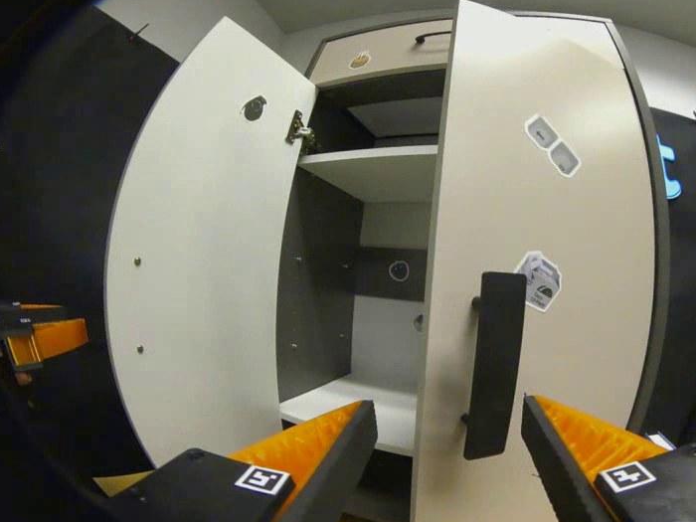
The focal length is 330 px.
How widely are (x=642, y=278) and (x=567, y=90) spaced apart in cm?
24.7

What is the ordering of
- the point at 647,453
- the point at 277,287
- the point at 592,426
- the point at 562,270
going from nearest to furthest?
the point at 647,453 < the point at 592,426 < the point at 562,270 < the point at 277,287

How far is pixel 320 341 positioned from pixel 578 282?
1.554 ft

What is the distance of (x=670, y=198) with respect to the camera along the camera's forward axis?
59.6 centimetres

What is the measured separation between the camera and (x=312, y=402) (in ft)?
1.679

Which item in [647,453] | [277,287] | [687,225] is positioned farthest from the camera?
[687,225]

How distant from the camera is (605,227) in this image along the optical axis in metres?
0.219

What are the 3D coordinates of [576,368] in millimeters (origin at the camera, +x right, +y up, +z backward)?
(195, -113, -213)

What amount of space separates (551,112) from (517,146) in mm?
71

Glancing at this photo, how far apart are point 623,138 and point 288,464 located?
0.411 m

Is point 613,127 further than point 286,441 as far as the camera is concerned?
Yes

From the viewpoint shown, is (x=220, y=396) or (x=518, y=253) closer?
(x=518, y=253)

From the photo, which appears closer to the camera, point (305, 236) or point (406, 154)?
point (406, 154)

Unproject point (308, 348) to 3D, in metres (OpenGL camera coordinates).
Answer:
(-0.078, -0.176, -0.557)

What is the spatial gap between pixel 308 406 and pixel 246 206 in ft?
1.209

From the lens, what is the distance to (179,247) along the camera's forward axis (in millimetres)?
321

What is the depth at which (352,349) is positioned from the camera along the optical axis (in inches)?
27.21

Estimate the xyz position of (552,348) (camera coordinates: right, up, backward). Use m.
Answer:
(0.167, -0.087, -0.218)

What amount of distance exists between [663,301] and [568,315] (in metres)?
0.121

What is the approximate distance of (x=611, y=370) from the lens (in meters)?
0.206

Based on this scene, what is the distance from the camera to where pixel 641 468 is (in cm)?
4.0

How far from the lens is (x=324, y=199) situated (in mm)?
575

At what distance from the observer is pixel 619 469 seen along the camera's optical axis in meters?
0.045
